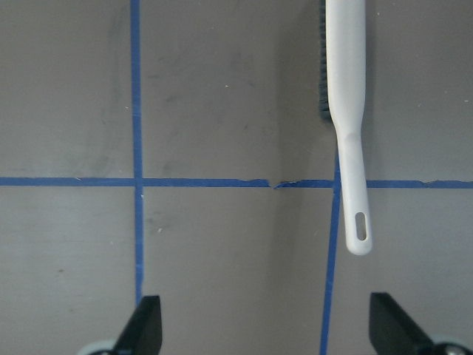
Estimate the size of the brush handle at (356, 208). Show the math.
True size: about 12.8 cm
Endpoints: (350, 134), (360, 254)
Size in pixels = sqrt((360 - 350)^2 + (254 - 134)^2) = 120 px
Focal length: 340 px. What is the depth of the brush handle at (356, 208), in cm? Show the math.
Depth = focal length * true size / size in pixels = 340 * 12.8 / 120 = 36.3 cm
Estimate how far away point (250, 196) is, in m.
0.407
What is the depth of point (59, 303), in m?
0.415
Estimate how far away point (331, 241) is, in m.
0.423
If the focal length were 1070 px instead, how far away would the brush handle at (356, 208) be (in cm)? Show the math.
Depth = focal length * true size / size in pixels = 1070 * 12.8 / 120 = 114.1 cm
